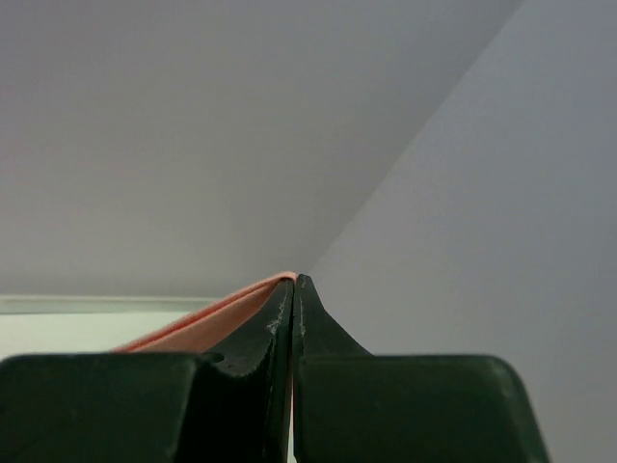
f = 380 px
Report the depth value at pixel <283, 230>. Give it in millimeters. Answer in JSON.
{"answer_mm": 699}
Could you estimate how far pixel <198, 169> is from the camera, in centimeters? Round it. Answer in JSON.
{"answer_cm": 54}
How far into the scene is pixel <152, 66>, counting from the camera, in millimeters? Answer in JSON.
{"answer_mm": 422}
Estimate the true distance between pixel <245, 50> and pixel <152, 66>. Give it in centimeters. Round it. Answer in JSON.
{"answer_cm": 11}
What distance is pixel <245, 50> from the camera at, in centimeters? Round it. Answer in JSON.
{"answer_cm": 44}
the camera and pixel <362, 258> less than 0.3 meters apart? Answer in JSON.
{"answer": false}
